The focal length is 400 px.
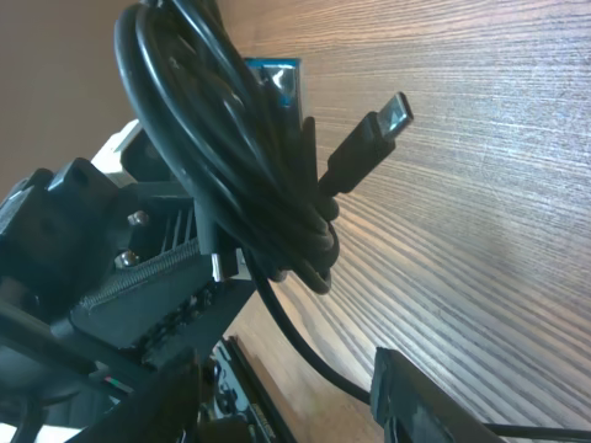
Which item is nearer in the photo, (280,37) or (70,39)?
(280,37)

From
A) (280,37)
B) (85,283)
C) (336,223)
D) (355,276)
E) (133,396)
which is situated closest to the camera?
(133,396)

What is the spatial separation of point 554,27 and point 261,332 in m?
0.370

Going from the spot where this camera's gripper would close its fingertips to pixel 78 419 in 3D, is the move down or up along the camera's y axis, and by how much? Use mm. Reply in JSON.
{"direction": "down", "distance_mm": 47}

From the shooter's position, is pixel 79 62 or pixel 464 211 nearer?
pixel 464 211

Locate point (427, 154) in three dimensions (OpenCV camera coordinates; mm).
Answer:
(88, -45, 266)

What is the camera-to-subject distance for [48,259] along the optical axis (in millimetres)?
131

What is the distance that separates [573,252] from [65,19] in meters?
0.766

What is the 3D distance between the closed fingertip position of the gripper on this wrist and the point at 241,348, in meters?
0.412

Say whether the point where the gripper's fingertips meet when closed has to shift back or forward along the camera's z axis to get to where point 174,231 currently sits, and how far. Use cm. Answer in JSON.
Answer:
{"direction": "forward", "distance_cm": 4.9}

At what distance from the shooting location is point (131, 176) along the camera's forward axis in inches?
7.24

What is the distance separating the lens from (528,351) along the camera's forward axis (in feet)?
0.653

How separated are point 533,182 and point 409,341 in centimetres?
12.5

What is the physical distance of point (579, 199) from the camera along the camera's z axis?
0.610 ft

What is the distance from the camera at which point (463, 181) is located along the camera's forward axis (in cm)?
24.1

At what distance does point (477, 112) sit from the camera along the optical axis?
23.7cm

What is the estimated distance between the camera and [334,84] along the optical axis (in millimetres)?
367

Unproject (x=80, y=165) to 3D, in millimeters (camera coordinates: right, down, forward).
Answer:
(-82, -22, 151)

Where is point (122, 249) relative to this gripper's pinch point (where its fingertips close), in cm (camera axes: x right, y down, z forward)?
(-5.7, -2.5, 3.9)

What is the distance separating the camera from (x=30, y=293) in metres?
0.126

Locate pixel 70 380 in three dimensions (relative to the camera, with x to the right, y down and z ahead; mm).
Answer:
(-79, 56, 139)

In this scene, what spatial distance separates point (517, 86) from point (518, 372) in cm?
15.1

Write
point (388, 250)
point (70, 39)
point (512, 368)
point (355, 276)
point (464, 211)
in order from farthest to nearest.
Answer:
point (70, 39)
point (355, 276)
point (388, 250)
point (464, 211)
point (512, 368)

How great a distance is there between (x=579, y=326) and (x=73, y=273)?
0.211 metres

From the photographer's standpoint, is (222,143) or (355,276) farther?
(355,276)

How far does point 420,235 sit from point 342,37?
0.206 meters

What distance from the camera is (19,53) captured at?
0.634 meters
